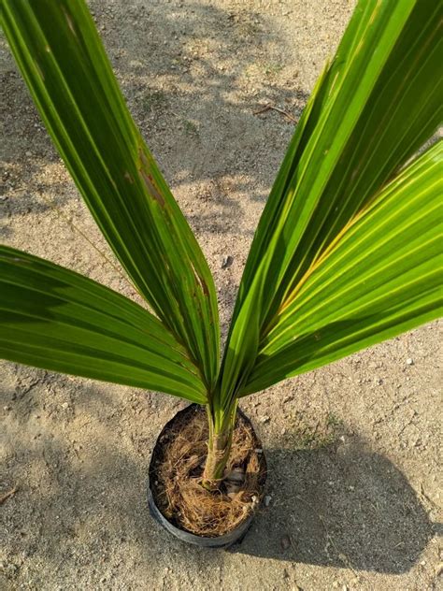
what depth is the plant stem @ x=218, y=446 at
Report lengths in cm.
150.2 cm
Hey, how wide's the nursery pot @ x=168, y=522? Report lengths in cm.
23.7 cm
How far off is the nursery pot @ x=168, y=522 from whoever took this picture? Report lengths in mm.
1702 mm
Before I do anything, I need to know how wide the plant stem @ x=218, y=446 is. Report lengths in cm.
3.9 cm
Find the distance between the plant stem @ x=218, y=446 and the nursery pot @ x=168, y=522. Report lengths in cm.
28.5 cm
